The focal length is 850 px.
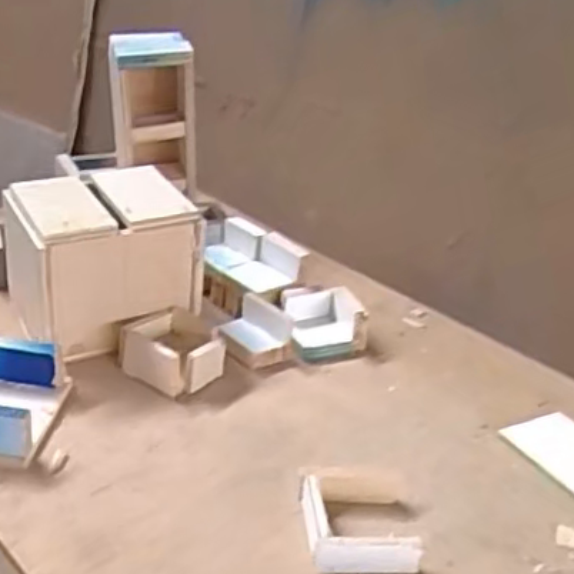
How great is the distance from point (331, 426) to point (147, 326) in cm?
19.3

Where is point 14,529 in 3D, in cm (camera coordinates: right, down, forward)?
(-19.7, 17.6, 60.1)

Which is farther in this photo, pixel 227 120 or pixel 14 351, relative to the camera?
pixel 227 120

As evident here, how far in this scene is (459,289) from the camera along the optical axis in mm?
1115

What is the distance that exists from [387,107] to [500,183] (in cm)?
17.5

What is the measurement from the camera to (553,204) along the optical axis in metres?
1.06

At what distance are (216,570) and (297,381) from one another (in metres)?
0.24

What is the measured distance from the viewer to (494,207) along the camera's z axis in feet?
3.60

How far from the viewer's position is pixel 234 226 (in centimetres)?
91.4

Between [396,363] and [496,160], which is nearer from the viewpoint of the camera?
[396,363]

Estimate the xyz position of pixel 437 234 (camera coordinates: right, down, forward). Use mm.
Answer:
(191, -68, 1140)

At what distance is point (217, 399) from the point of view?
2.511ft

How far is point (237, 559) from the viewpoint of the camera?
0.60 m

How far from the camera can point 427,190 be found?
1.14 metres

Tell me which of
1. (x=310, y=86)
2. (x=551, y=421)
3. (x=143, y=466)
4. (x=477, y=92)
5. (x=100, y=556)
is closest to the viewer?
(x=100, y=556)

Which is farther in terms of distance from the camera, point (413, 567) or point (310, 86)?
point (310, 86)

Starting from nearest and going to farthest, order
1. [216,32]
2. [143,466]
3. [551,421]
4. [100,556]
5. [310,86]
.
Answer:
[100,556] → [143,466] → [551,421] → [310,86] → [216,32]

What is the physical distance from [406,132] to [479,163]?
10.2 cm

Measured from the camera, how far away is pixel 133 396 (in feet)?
2.48

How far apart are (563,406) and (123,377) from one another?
394 millimetres

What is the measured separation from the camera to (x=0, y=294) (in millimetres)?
876

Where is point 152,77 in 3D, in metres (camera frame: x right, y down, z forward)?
(-0.151, -0.233, 0.935)

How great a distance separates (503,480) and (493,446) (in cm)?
4.2
